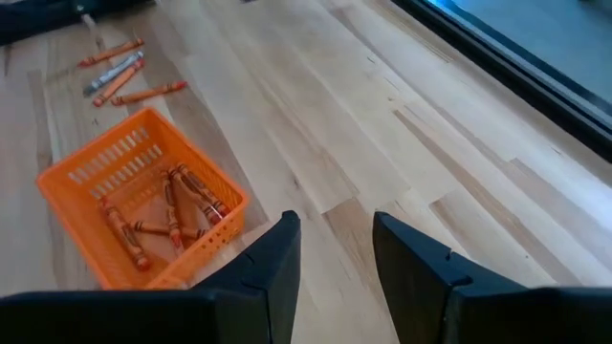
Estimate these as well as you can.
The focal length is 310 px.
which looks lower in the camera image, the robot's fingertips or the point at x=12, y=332 the point at x=12, y=332
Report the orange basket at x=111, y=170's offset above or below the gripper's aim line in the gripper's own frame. down: 47 millimeters
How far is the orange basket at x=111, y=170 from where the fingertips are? 276 millimeters
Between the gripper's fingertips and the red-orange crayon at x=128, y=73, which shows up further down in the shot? the gripper's fingertips
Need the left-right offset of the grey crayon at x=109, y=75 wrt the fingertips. left: 275 millimeters
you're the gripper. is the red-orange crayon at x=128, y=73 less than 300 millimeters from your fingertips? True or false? false
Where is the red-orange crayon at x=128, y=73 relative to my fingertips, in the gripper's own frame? left: 254 millimeters, up: 35 millimeters and forward: 330 millimeters
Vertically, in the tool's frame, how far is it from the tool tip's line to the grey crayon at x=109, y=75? up: 32 millimeters
